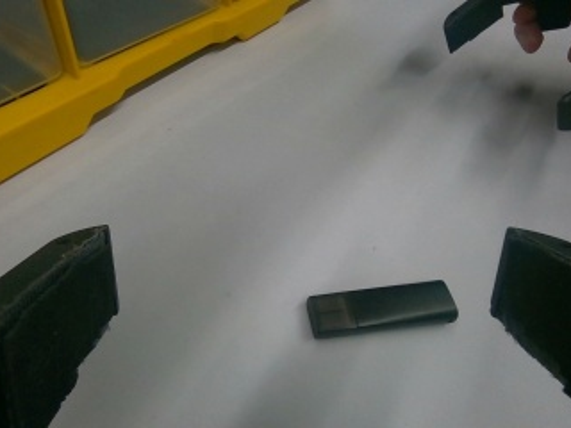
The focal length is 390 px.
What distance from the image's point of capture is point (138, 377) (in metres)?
0.134

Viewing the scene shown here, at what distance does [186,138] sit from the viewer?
21.3cm

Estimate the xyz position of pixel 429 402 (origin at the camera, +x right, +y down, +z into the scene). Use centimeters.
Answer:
(5.4, 7.1, 14.8)

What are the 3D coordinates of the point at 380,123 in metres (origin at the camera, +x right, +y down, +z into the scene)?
(0.062, -0.058, 0.254)

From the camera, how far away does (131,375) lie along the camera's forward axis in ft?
0.438

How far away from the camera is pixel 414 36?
0.336 m

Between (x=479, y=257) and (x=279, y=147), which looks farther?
(x=279, y=147)

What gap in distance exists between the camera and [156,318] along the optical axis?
0.486ft

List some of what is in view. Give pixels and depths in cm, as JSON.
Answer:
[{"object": "flat black stick", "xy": [382, 309], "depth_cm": 15.9}]

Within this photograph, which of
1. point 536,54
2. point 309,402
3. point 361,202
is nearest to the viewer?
point 309,402

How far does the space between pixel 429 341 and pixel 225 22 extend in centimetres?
22.5

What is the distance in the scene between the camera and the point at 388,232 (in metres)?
0.197

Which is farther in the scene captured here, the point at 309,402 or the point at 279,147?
the point at 279,147

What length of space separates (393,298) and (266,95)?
0.155 metres

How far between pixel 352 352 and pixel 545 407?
7.8 cm

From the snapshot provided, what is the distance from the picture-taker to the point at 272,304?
161 millimetres

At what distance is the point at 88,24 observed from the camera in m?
0.180

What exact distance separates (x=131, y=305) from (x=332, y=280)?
8.5 centimetres
